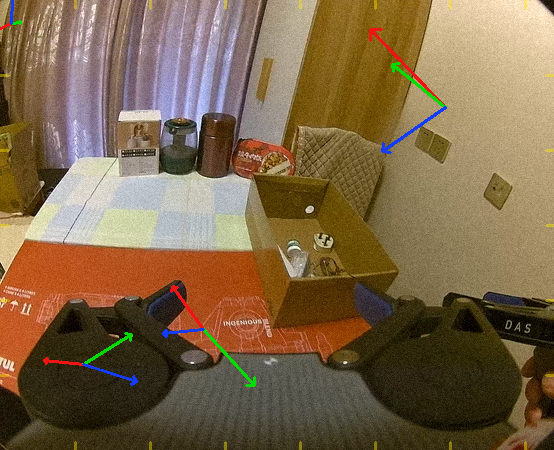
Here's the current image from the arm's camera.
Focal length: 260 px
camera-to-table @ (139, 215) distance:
59.6 centimeters
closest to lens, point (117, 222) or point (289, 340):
point (289, 340)
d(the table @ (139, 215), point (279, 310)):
43.1 centimeters
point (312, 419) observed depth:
4.0 centimeters
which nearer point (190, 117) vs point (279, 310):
point (279, 310)
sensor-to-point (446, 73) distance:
71.1 centimeters
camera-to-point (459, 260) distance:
72.6 centimeters
